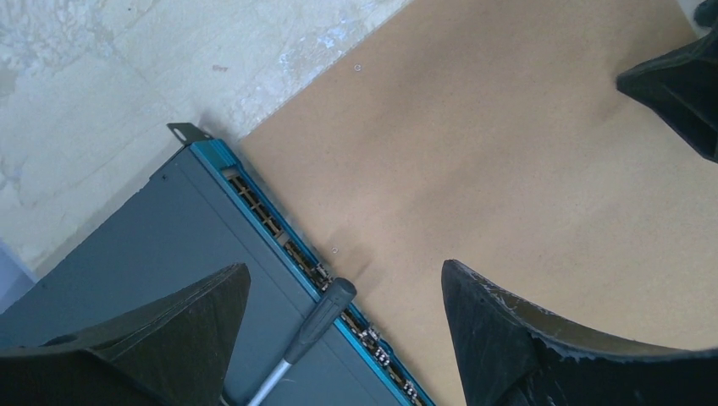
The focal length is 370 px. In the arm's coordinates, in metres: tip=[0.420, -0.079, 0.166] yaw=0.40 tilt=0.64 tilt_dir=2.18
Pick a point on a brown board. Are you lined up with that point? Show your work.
Brown board: pixel (465, 148)
Spot straight below the gripper: (381, 200)
Offset right in the image ~ 0.061 m
Offset up in the image ~ 0.042 m
Image right, in the arm's axes = (cos(yaw), sin(yaw)) = (cos(0.40), sin(0.40)) = (0.921, 0.389)
Image up, in the arm's axes = (-sin(yaw), cos(yaw)) = (-0.389, 0.921)
Move = offset right * image right + offset up * image up = 0.061 * (0.921, 0.389) + 0.042 * (-0.389, 0.921) = (0.040, 0.062) m
New position = tip + move = (0.420, -0.079) + (0.040, 0.062) = (0.460, -0.017) m
Length of the move = sqrt(0.040**2 + 0.062**2) = 0.074 m
Lined up (within 0.02 m)? 0.074 >= 0.02, so no
